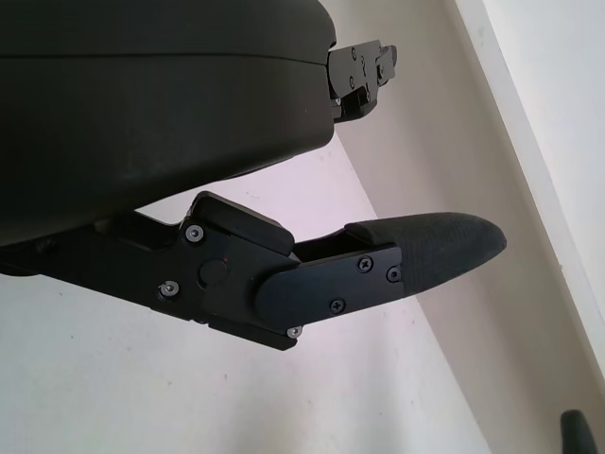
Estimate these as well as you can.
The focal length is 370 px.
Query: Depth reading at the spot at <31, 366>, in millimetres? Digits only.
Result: 147
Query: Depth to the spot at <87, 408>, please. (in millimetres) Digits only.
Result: 158
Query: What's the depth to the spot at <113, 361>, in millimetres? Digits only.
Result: 176
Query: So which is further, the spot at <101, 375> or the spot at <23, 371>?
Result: spot at <101, 375>
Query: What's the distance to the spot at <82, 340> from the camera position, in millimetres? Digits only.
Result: 168
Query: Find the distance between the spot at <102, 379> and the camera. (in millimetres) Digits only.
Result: 168
